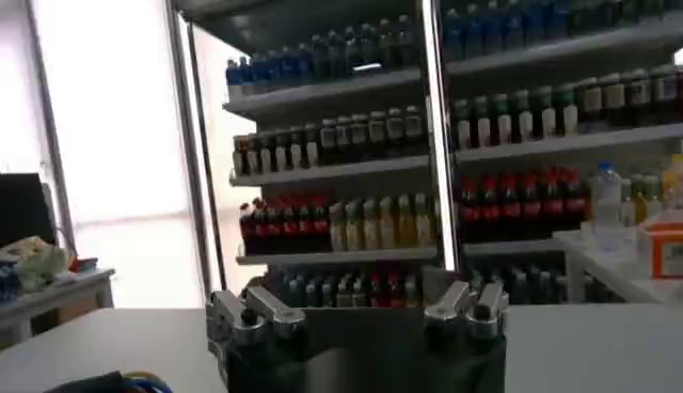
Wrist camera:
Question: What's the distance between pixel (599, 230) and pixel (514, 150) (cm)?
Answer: Pixel (514, 150) lies at a distance from pixel (599, 230) of about 48 centimetres.

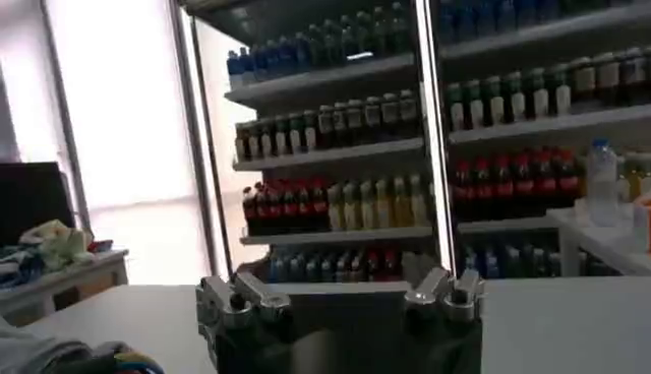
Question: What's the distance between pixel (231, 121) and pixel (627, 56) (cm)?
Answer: Pixel (627, 56) lies at a distance from pixel (231, 121) of about 202 centimetres.

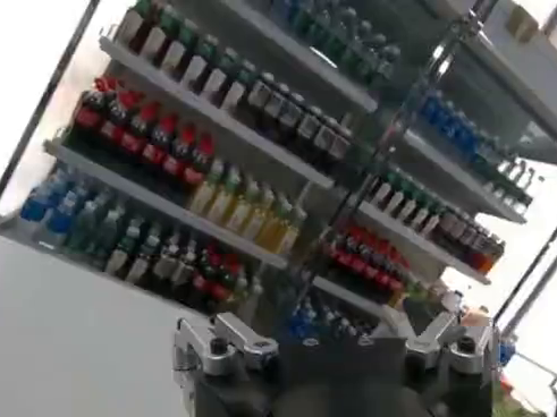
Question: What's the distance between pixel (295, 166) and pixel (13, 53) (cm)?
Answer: Pixel (13, 53) lies at a distance from pixel (295, 166) of about 129 centimetres.

